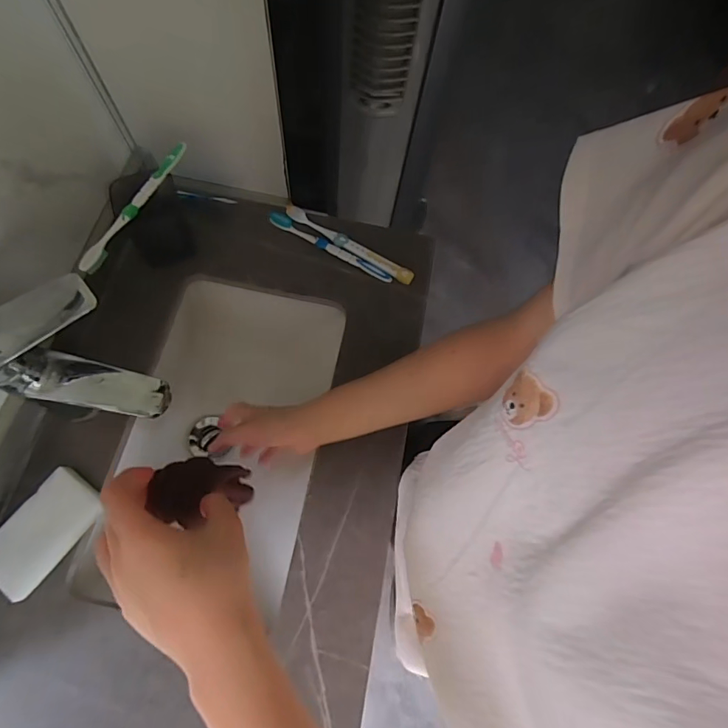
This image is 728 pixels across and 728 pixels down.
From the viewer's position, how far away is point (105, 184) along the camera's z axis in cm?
51.2

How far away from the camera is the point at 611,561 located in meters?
0.19

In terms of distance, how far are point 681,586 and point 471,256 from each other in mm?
1435

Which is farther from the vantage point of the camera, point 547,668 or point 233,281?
point 233,281

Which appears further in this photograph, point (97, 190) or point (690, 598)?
point (97, 190)

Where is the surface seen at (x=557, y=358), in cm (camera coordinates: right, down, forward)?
(9.8, -0.5, 23.1)

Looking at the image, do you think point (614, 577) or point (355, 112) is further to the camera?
point (355, 112)

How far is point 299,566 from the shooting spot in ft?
1.49

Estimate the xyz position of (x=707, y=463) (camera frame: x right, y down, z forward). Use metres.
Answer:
(0.120, 0.033, 0.165)

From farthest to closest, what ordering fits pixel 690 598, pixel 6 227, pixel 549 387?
pixel 6 227, pixel 549 387, pixel 690 598

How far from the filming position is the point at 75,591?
43.5 cm

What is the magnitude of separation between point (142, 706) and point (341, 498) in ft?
0.80

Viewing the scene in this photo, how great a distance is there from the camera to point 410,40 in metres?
0.77

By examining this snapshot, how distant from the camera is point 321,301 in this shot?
0.55 metres

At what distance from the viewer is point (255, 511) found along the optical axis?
53.7cm

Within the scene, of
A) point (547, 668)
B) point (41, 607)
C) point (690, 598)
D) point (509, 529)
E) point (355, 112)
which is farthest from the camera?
point (355, 112)

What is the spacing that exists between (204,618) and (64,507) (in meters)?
0.28

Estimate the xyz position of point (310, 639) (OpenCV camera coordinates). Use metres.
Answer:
(-0.052, 0.253, 0.440)

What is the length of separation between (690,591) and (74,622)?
0.49m

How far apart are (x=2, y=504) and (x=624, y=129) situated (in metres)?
0.60

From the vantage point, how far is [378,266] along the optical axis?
21.54 inches

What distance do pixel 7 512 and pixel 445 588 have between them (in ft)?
1.37

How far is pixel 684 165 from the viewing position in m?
0.21
